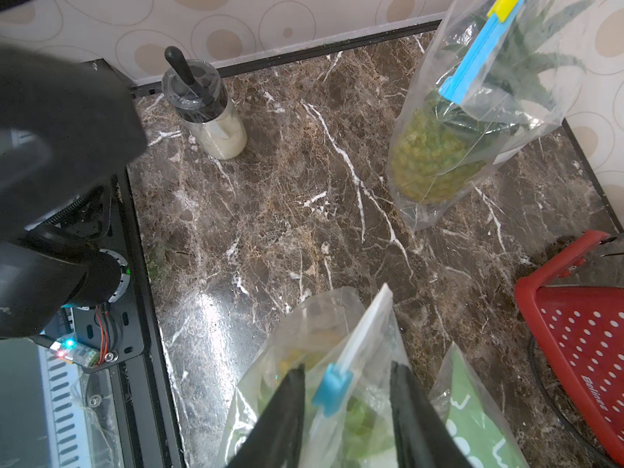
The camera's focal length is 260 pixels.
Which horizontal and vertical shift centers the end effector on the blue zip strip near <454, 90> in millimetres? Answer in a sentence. To line the gripper up with the blue zip strip near <454, 90>, it should move 62mm right and 89mm up.
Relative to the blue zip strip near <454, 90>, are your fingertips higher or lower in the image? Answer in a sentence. In the image, the fingertips appear lower than the blue zip strip near <454, 90>.
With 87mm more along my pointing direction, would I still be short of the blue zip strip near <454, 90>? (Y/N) Y.
